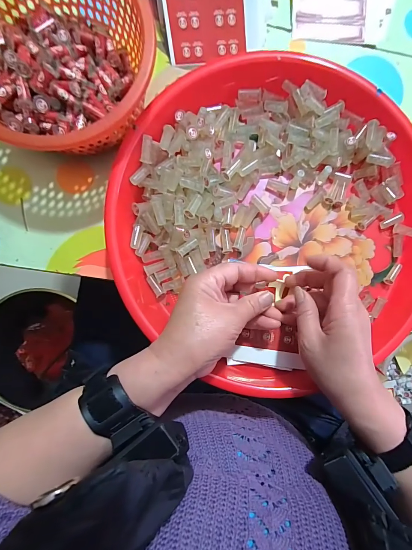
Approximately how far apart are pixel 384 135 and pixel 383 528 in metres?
0.349

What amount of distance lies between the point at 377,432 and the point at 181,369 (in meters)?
0.167

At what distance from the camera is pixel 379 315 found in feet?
0.952

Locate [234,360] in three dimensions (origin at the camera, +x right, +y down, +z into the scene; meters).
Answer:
(0.032, 0.095, 0.296)

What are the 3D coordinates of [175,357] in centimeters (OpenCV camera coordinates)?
(-2.2, 6.8, 22.4)

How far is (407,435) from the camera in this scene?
0.638 ft

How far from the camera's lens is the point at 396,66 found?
0.345m

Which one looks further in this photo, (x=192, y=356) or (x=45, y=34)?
(x=45, y=34)

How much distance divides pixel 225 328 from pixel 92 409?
11.8cm

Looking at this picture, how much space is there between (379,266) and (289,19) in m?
0.292

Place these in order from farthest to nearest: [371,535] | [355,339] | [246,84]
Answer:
1. [246,84]
2. [355,339]
3. [371,535]

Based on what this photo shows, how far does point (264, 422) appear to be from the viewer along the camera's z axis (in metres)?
0.285

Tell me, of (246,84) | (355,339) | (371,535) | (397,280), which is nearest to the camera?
(371,535)

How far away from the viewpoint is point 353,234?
0.313 m

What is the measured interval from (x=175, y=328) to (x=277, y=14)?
14.46 inches

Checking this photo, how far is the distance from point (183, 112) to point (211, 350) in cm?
23.8

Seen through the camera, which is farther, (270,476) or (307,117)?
(307,117)

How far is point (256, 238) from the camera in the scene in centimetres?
32.1

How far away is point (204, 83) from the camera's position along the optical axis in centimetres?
32.0

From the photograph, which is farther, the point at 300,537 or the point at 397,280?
the point at 397,280

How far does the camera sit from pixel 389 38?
1.149ft

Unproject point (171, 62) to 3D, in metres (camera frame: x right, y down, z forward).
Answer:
(-0.032, -0.220, 0.359)

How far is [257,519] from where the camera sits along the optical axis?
17.0 cm
